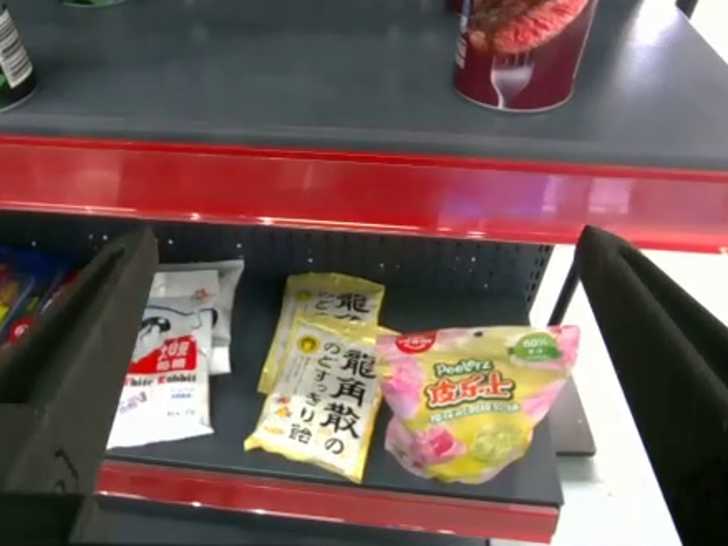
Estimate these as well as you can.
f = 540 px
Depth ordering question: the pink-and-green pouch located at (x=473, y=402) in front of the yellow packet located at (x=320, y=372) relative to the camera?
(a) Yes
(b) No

(a) Yes

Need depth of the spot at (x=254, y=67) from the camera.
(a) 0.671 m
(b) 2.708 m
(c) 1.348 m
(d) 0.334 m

(d) 0.334 m

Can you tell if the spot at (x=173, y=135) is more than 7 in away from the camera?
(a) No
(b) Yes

(b) Yes

